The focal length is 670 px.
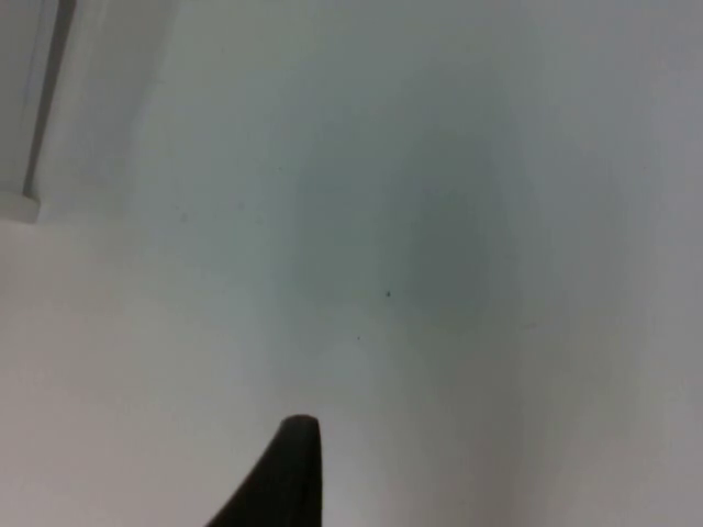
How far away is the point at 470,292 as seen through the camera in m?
0.343

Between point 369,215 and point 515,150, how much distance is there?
85 mm

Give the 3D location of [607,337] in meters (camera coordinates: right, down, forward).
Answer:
(0.129, 0.028, 0.338)

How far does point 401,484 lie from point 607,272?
149 millimetres

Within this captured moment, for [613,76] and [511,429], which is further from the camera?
[613,76]

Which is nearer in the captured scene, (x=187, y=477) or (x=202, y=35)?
(x=187, y=477)

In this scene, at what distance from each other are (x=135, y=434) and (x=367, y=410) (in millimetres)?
115

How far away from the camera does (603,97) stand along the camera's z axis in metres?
0.361

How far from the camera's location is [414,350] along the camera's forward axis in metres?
0.338

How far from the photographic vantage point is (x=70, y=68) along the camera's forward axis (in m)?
0.370

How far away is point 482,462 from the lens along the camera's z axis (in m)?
0.328

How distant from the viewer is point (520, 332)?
33.9cm

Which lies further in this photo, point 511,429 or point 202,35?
point 202,35

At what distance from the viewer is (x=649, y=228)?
34.7 centimetres

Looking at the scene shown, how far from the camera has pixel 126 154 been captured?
36.1 centimetres

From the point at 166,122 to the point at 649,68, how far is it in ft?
0.859

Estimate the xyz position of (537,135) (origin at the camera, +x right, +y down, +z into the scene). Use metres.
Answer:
(0.100, -0.078, 0.358)

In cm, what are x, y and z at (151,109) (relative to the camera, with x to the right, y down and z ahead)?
(-10.8, -9.4, 36.5)

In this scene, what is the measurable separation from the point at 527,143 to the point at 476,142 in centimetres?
2.7

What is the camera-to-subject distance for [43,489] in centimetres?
32.9

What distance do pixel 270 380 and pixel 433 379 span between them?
0.082 m
